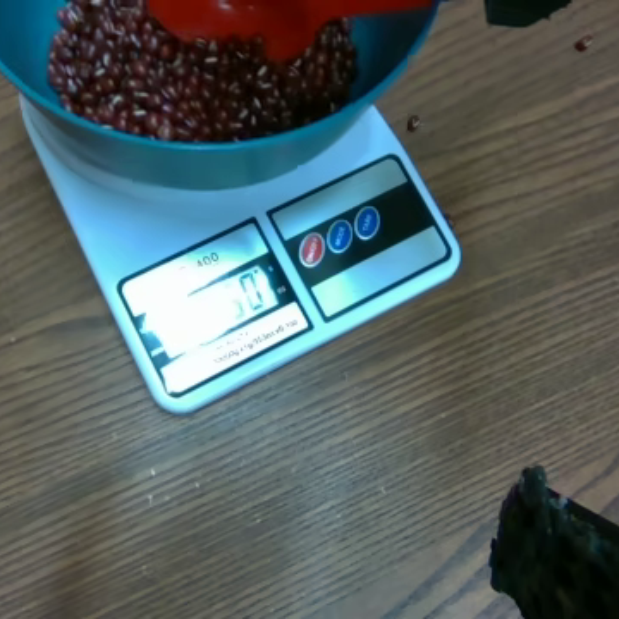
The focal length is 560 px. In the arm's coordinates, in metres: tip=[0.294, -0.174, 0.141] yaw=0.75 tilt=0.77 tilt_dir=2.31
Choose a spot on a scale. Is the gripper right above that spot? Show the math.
Scale: pixel (245, 272)
Spot straight below the gripper: (235, 500)
Gap right in the picture: about 0.002 m
Gap up in the picture: about 0.093 m
Picture right, in the arm's axes = (cos(yaw), sin(yaw)) = (cos(0.75), sin(0.75)) = (0.732, 0.682)
Picture up, in the arm's axes = (-sin(yaw), cos(yaw)) = (-0.682, 0.732)
Move = gap right * picture right + gap up * picture up = 0.002 * (0.732, 0.682) + 0.093 * (-0.682, 0.732) = (-0.062, 0.069) m
Target = tip + move = (0.294, -0.174) + (-0.062, 0.069) = (0.232, -0.105) m
Length of the move = sqrt((-0.062)^2 + 0.069^2) = 0.093 m
Lined up (within 0.02 m)? 0.093 >= 0.02, so no
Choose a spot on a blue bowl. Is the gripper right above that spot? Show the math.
Blue bowl: pixel (30, 28)
Spot straight below the gripper: (235, 500)
Gap right in the picture: about -0.089 m
Gap up in the picture: about 0.184 m
Picture right, in the arm's axes = (cos(yaw), sin(yaw)) = (cos(0.75), sin(0.75)) = (0.732, 0.682)
Picture up, in the arm's axes = (-sin(yaw), cos(yaw)) = (-0.682, 0.732)
Move = gap right * picture right + gap up * picture up = -0.089 * (0.732, 0.682) + 0.184 * (-0.682, 0.732) = (-0.191, 0.074) m
Target = tip + move = (0.294, -0.174) + (-0.191, 0.074) = (0.103, -0.100) m
Length of the move = sqrt((-0.191)^2 + 0.074^2) = 0.205 m
Lined up (within 0.02 m)? 0.205 >= 0.02, so no
